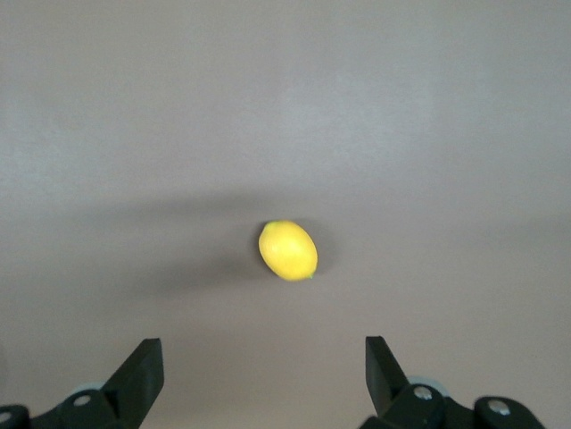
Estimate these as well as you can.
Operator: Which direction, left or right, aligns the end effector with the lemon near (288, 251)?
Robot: right
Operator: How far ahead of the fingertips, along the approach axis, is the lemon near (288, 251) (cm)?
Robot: 23.9
